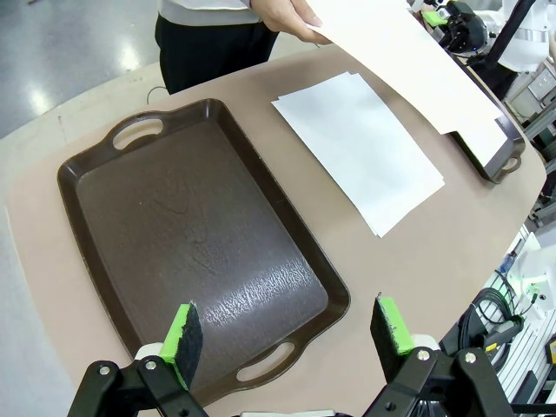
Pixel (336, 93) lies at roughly 22.8 inches from the camera.
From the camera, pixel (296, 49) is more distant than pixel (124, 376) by 71.9 inches.
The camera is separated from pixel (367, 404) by 15.0 inches.
